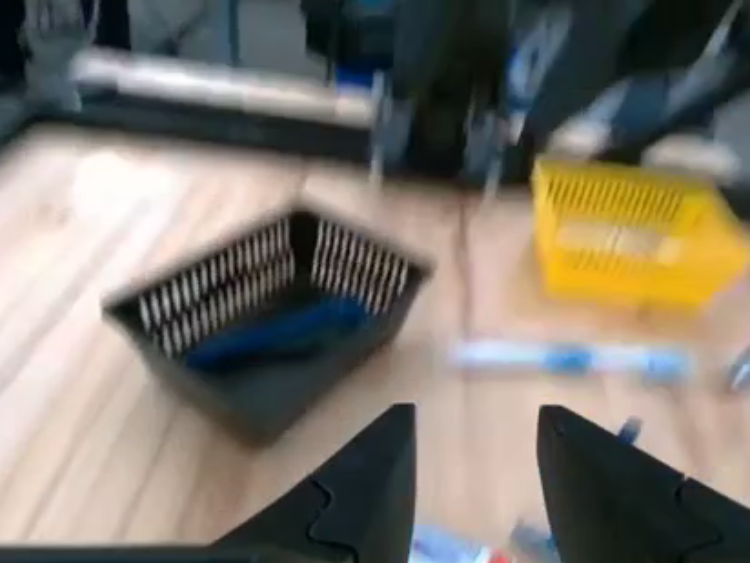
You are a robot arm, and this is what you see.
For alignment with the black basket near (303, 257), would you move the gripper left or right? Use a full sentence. With the gripper as reference, the black basket sits to the left.
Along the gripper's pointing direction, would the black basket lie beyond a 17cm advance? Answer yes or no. yes
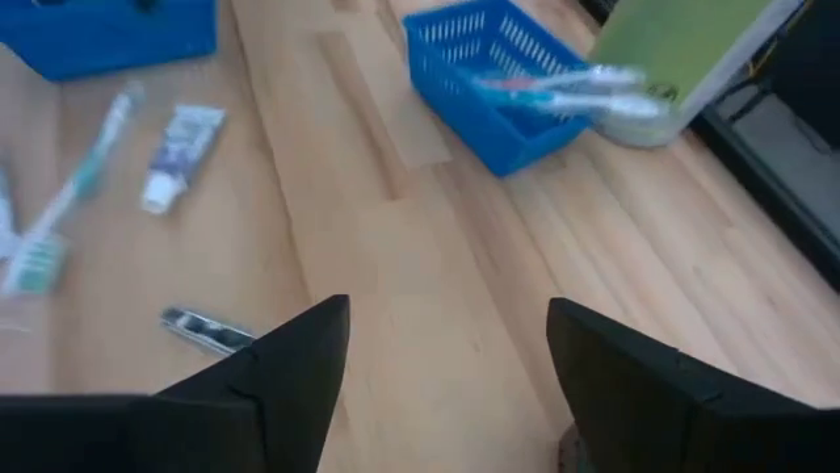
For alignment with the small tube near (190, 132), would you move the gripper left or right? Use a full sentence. With the gripper as reference, the small tube near (190, 132) sits to the left.
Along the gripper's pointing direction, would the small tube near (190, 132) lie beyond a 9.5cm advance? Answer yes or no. yes
